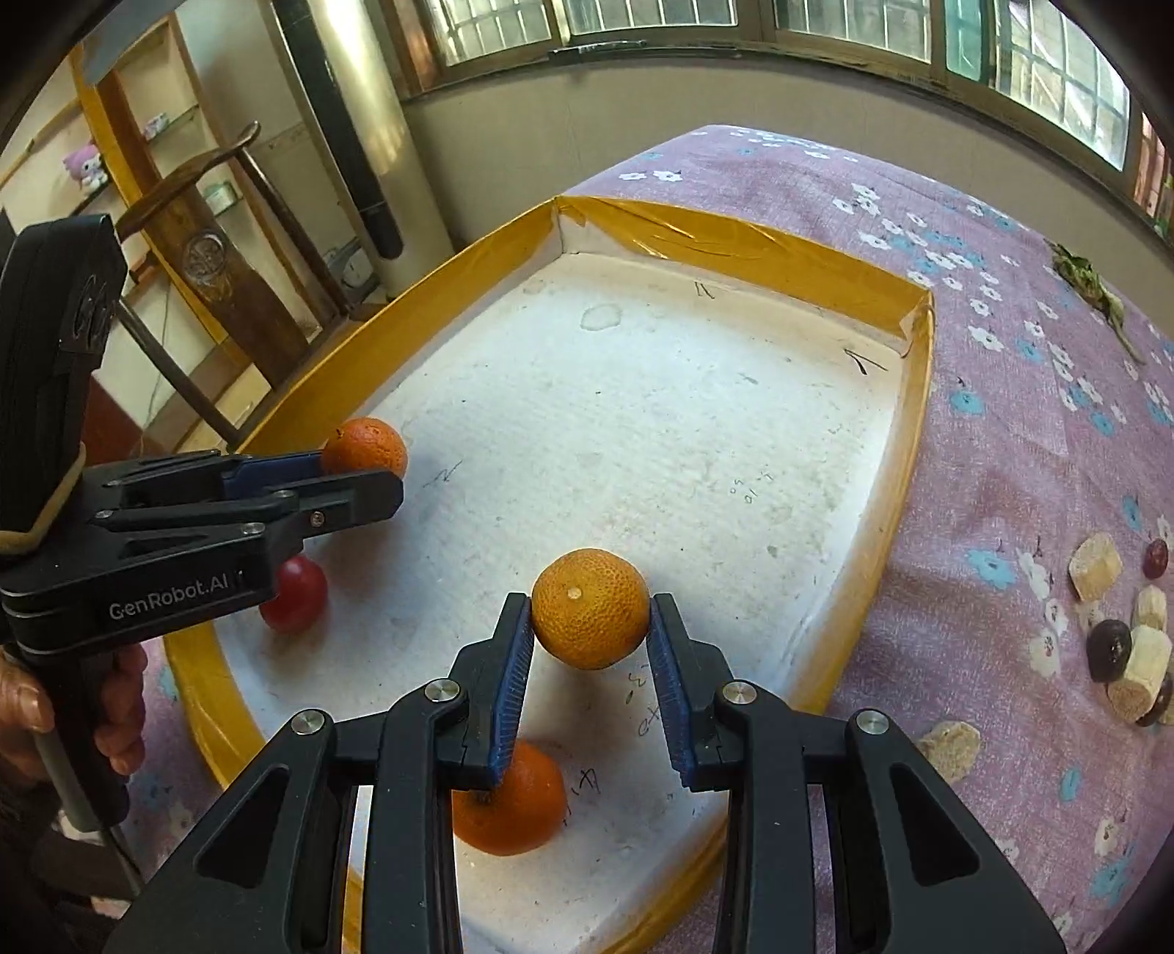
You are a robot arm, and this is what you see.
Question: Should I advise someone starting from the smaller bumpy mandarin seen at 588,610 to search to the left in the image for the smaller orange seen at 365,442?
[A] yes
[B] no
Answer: [A] yes

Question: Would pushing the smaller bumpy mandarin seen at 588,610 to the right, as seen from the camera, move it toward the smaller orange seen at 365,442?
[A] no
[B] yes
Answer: [A] no

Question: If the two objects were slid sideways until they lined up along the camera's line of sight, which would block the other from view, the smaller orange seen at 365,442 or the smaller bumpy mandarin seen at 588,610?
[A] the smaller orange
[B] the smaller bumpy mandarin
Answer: [B] the smaller bumpy mandarin

